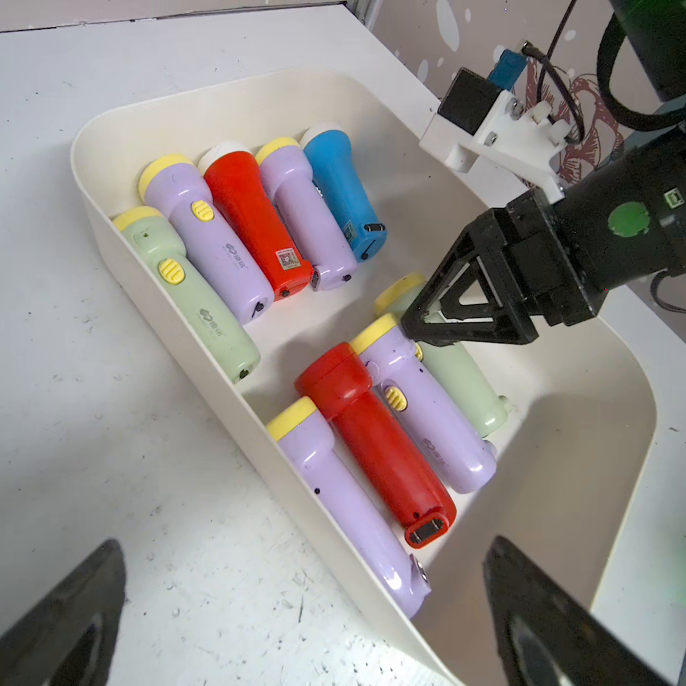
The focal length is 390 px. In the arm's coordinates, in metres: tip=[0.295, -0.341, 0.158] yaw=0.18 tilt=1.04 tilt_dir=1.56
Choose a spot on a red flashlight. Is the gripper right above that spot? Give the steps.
Red flashlight: pixel (333, 382)
Spot straight below the gripper: (225, 571)
Error right in the picture ≈ 0.051 m
Error up in the picture ≈ 0.094 m
Picture right, in the arm's axes = (cos(yaw), sin(yaw)) = (cos(0.18), sin(0.18)) = (0.984, 0.179)
Picture up, in the arm's axes = (-sin(yaw), cos(yaw)) = (-0.179, 0.984)
Move = error right × picture right + error up × picture up = 0.051 × (0.984, 0.179) + 0.094 × (-0.179, 0.984) = (0.033, 0.102) m
Goal = tip + move = (0.295, -0.341) + (0.033, 0.102) = (0.328, -0.239) m
Distance to move = √(0.033² + 0.102²) = 0.107 m
Lined up (within 0.02 m)? 0.107 ≥ 0.02, so no
